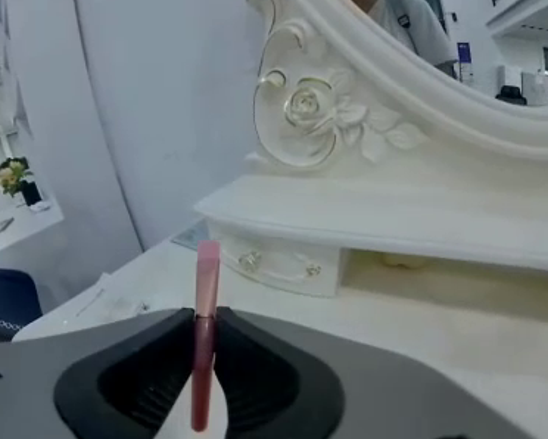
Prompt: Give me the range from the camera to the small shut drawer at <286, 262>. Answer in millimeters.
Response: 242 millimeters.

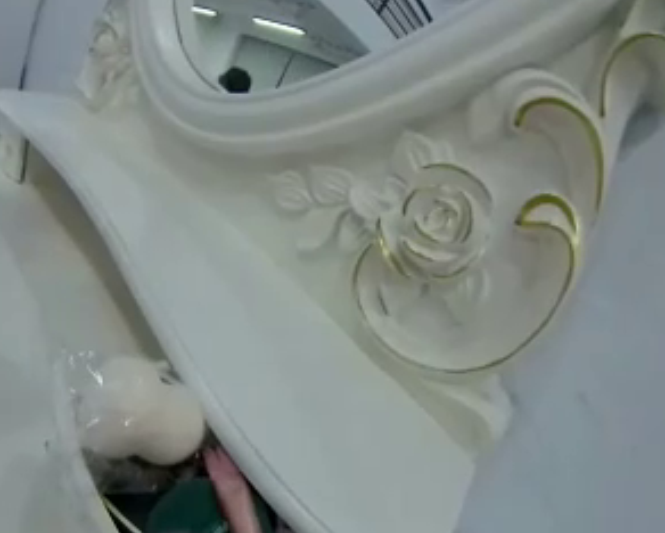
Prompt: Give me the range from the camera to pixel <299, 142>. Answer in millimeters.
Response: 252 millimeters.

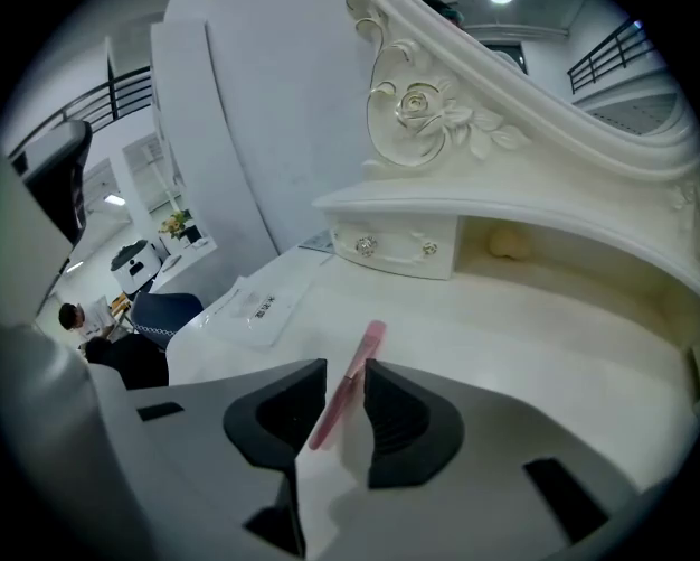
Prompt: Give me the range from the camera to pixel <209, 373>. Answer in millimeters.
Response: 139 millimeters.

